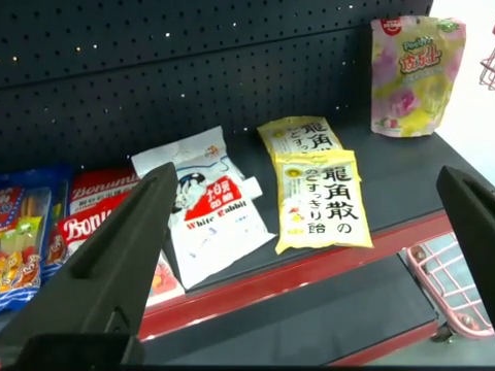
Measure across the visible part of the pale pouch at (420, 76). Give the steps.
True size ≈ 14.8 cm
Opposite edges: (371, 76), (455, 76)
Size in pixels = 455 − 371 = 84 px
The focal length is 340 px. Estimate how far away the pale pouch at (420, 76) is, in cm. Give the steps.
Distance from the camera = focal length × true size ÷ size in pixels = 340 × 14.8 ÷ 84 = 59.9 cm
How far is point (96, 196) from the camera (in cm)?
51.3
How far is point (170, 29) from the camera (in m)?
0.47
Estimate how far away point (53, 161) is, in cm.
54.1
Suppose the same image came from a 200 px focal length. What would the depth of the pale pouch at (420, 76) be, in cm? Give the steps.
Distance from the camera = focal length × true size ÷ size in pixels = 200 × 14.8 ÷ 84 = 35.2 cm
